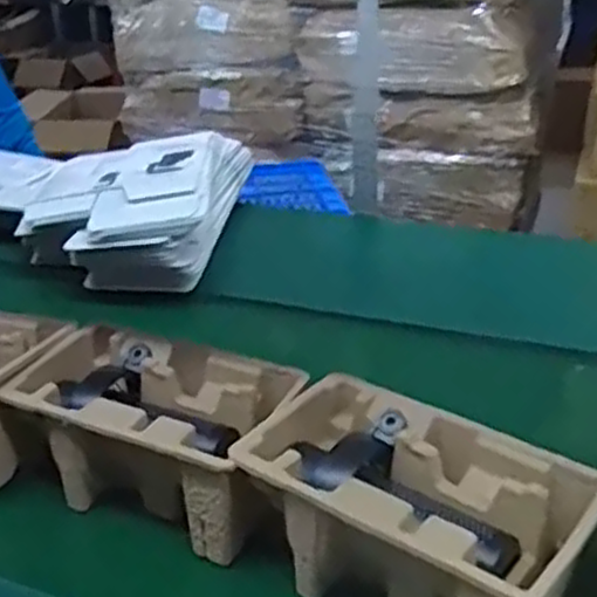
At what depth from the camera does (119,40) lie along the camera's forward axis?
2216 millimetres

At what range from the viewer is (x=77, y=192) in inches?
47.47

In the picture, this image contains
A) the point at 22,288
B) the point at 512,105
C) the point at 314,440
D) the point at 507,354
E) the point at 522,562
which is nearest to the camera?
the point at 522,562

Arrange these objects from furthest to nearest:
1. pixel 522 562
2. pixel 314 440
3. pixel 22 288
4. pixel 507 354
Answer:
pixel 22 288
pixel 507 354
pixel 314 440
pixel 522 562

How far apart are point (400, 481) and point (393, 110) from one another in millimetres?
1490

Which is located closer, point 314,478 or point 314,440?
point 314,478

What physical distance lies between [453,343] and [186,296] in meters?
0.34

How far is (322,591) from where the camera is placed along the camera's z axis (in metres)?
0.62

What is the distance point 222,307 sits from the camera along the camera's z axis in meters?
1.07

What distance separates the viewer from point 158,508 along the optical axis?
68.8cm

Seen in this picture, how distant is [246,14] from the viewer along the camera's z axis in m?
2.06

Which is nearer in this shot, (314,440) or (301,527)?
(301,527)

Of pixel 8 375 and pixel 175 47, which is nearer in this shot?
pixel 8 375

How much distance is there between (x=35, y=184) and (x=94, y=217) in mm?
284

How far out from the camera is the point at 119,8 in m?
2.17

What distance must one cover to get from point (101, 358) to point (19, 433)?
0.334 feet

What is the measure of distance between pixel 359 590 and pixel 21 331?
38.1 centimetres

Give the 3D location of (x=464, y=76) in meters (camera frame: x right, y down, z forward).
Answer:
(0.370, -0.500, 1.908)

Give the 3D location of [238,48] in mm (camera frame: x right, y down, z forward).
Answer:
(-153, -634, 2096)

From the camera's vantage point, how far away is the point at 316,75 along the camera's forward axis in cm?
203.5

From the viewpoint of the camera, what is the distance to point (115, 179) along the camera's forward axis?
1.22 meters

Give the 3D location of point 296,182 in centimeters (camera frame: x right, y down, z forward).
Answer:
(-0.5, -24.6, 176.1)

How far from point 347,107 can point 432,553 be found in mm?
1639
